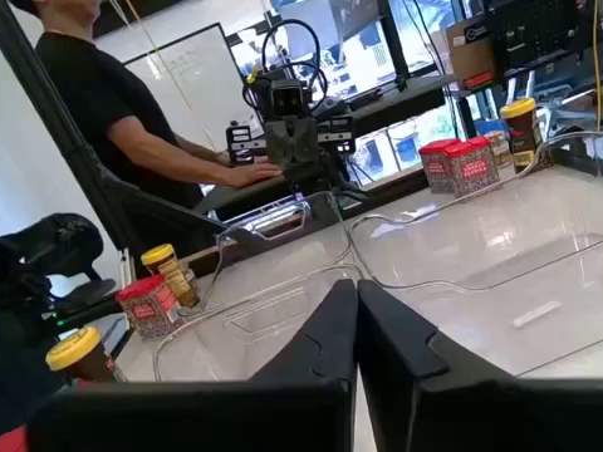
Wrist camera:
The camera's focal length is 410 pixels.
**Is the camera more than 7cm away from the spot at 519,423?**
No

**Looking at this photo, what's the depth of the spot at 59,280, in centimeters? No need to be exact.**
The depth is 88cm.

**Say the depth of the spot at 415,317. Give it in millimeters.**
Looks like 80mm.

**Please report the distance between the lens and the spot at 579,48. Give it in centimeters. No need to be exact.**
218cm, roughly.

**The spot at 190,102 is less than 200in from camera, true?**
Yes

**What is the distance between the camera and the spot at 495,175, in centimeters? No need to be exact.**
Estimated at 61cm.

